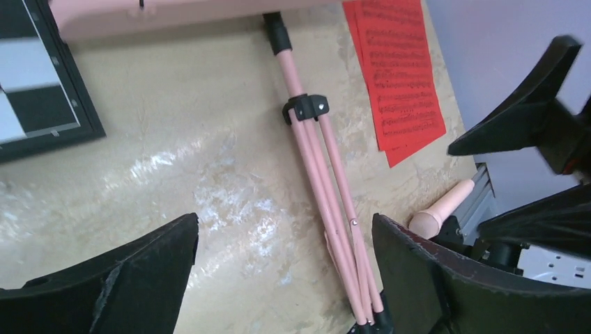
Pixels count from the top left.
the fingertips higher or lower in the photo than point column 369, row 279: higher
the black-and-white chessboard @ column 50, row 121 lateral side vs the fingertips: left
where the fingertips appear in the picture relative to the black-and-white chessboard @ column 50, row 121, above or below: below
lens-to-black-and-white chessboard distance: 24 centimeters
